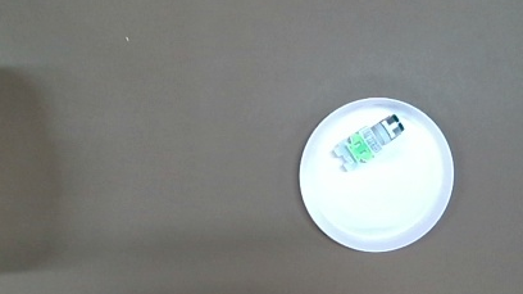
Which is it in the photo: is the white plate at x=383, y=204 up or down from the green-and-white component? Answer: down
So the gripper opens to 300 mm. Is the white plate at x=383, y=204 narrow enough for it? Answer yes or no. Answer: yes
